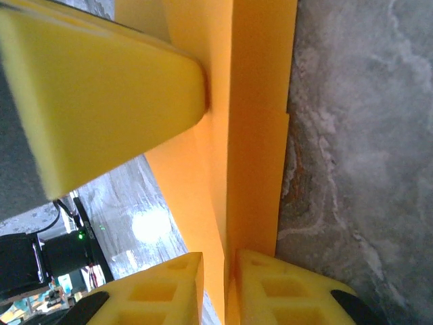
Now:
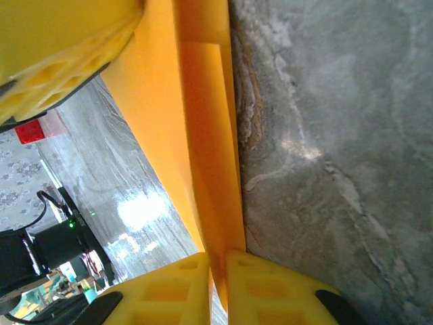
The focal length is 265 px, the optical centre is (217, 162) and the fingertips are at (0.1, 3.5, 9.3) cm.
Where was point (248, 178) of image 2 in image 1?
[279, 229]
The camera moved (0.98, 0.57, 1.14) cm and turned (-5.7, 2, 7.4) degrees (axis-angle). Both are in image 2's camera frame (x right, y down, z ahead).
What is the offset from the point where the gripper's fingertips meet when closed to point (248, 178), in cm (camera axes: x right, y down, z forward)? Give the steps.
Match in image 1: (279, 229)
Lens distortion: small
Corrected for the turn = (279, 229) rotated by (5.7, -2, -7.4) degrees = (275, 194)
Parallax in x = 275 - 248 = 27 px
Pixels from centre = 275 - 217 = 58 px
Depth = (focal length * move right - pixels from centre * move ahead) / parallax = (265 * 0.98 - 58 * 1.14) / 27 = (259.7 - 66.12) / 27 = 193.58 / 27 = 7.2 cm
Right of the camera = (x - centre x) * depth / focal length = (248 - 217) * 7.2 / 265 = 0.8 cm
Down from the camera = (y - centre y) * depth / focal length = (178 - 162) * 7.2 / 265 = 0.4 cm
From the fingertips = (right, down, depth) - fingertips = (0.8, 0.4, 7.2) - (0.1, 3.5, 9.3) = (0.7, -3.1, -2.1) cm
Between the fingers? no
